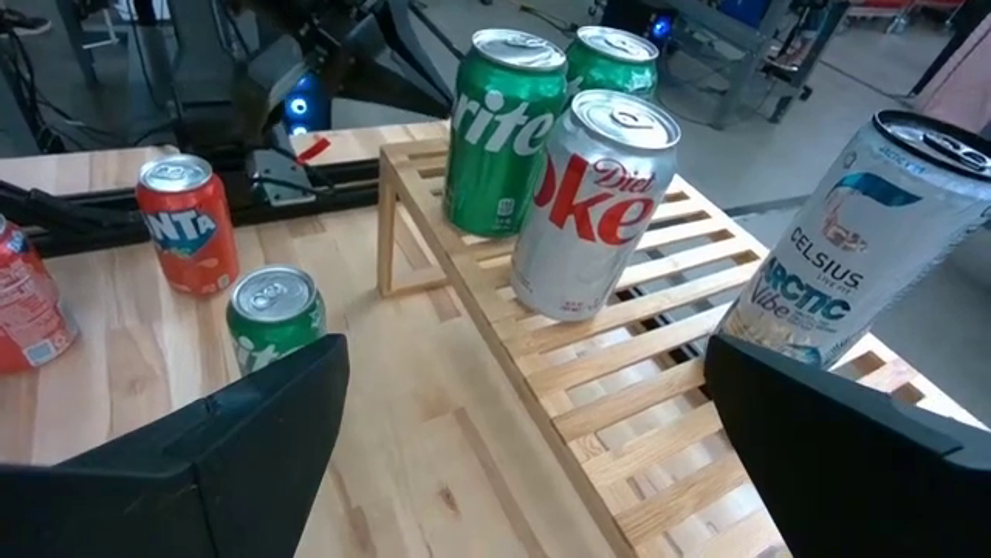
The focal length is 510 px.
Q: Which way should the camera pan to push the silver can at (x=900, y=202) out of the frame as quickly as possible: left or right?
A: left
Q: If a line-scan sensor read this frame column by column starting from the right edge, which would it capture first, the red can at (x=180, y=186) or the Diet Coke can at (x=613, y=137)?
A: the Diet Coke can
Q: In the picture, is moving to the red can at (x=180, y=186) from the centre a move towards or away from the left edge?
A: towards
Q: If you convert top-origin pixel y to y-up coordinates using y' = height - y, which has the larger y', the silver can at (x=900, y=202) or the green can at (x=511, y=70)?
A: the green can
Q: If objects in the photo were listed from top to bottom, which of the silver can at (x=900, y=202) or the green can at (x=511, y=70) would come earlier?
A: the green can
